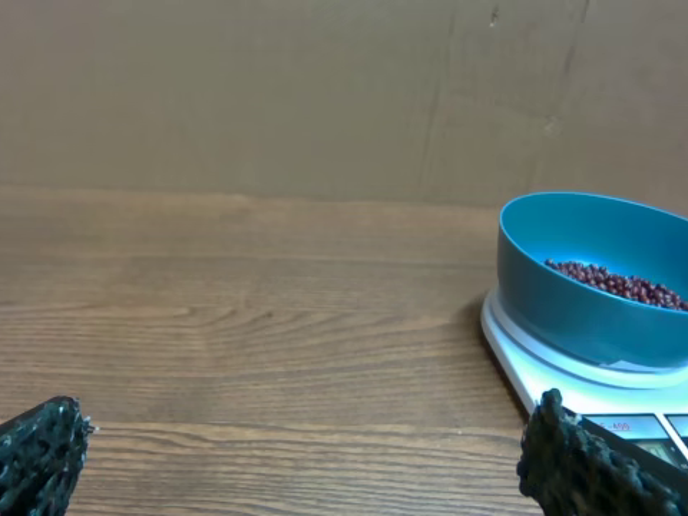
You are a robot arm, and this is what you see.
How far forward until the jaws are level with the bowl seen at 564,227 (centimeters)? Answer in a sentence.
Measured along the approach axis, the fingertips are short of the bowl seen at 564,227 by 29.9 cm.

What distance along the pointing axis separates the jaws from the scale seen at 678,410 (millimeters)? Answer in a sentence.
Only counting the approach direction, the scale seen at 678,410 is forward of the fingertip plane by 154 mm.

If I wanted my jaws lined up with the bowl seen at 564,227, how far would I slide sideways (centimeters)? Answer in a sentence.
Lining my fingers up with the bowl seen at 564,227 takes a sideways move of 21.5 cm to the right.

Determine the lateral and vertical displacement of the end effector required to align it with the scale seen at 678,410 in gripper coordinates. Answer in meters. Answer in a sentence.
The alignment correction needed for the scale seen at 678,410 in gripper coordinates is 0.236 m to the right and 0.146 m down.

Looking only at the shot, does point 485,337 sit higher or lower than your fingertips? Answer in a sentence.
Point 485,337 is higher in the shot.

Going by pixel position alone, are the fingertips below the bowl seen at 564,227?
Yes.

